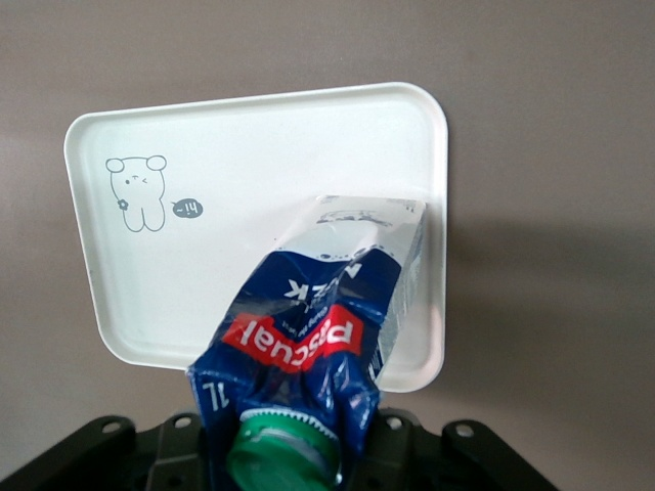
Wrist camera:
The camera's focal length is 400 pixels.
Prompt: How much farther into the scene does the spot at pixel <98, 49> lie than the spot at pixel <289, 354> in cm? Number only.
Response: 18.4

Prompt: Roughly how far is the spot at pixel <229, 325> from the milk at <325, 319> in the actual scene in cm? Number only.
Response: 3.2

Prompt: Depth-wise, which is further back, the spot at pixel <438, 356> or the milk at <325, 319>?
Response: spot at pixel <438, 356>

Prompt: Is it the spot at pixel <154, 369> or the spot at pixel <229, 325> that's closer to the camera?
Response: spot at pixel <229, 325>

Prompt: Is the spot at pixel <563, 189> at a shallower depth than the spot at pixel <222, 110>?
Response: yep

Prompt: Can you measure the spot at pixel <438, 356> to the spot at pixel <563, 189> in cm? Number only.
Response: 14.0

